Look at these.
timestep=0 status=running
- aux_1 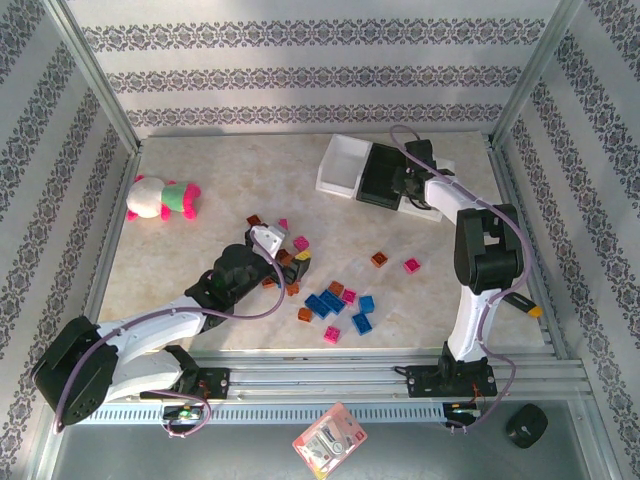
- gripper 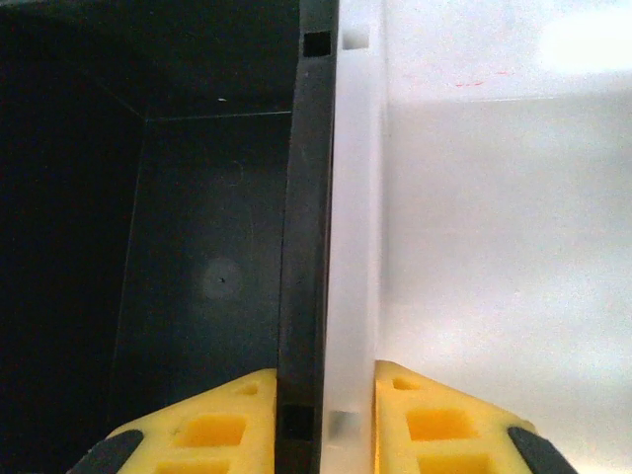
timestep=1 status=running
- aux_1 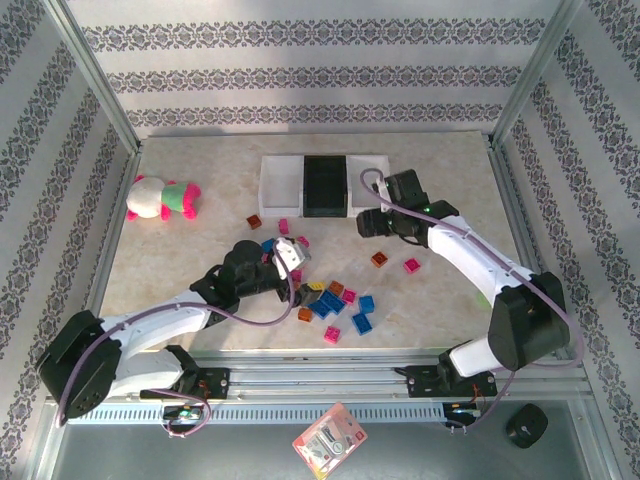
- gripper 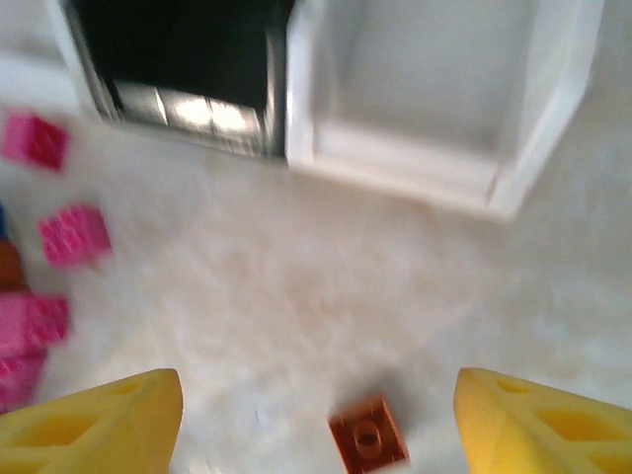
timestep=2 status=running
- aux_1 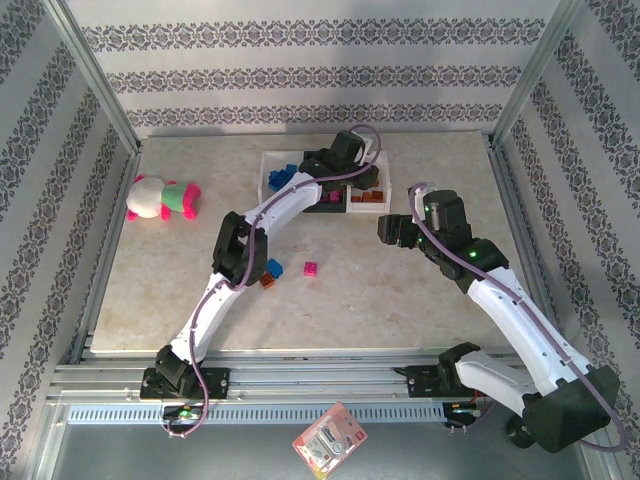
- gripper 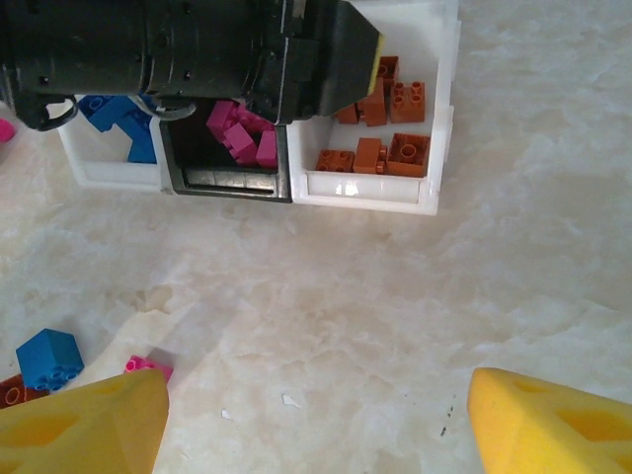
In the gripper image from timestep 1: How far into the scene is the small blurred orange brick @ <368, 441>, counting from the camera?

7.6 in

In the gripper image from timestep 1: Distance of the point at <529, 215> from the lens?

8.6 in

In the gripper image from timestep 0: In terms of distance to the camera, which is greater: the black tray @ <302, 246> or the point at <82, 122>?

The point at <82, 122>

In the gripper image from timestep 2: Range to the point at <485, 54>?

15.3 in

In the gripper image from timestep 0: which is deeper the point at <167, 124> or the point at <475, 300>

The point at <167, 124>

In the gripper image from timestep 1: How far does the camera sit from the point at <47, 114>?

10.9 in

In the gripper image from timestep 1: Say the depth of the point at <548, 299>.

8.3 in

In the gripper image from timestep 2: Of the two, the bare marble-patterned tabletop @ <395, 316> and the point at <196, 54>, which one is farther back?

The bare marble-patterned tabletop @ <395, 316>

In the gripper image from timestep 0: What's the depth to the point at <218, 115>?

7.3 in

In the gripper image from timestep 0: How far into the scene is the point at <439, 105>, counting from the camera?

6.6 in

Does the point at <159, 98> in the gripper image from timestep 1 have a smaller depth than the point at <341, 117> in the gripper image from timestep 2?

Yes

